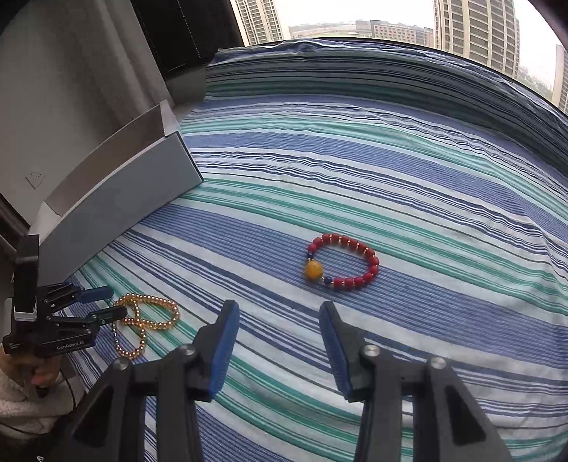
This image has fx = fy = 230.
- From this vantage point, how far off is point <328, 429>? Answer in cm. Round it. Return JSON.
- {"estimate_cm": 14}
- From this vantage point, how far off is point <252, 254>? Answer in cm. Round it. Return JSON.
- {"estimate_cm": 25}
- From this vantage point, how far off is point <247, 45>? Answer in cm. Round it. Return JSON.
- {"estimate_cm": 62}
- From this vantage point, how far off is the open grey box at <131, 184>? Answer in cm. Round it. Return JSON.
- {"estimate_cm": 31}
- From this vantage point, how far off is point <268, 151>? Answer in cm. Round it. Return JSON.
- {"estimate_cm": 38}
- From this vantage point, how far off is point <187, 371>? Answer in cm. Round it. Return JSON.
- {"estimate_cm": 7}
